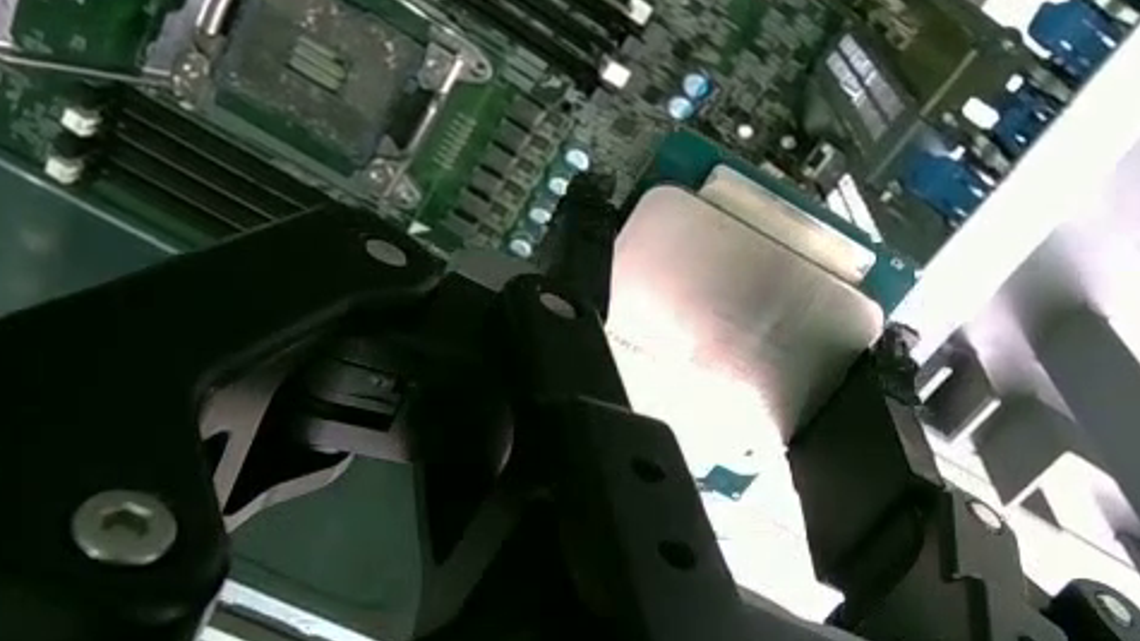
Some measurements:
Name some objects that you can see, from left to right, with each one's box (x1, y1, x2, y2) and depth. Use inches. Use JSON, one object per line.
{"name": "black memory slot", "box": [96, 166, 242, 240], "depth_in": 14.0}
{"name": "black memory slot", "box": [101, 144, 274, 233], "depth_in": 13.7}
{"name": "black memory slot", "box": [110, 127, 298, 228], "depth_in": 13.4}
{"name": "black memory slot", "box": [118, 101, 324, 218], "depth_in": 13.6}
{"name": "blue connector", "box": [900, 151, 989, 223], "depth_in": 8.8}
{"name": "blue connector", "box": [989, 82, 1061, 158], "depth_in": 8.7}
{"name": "blue connector", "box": [1027, 0, 1126, 82], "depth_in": 8.2}

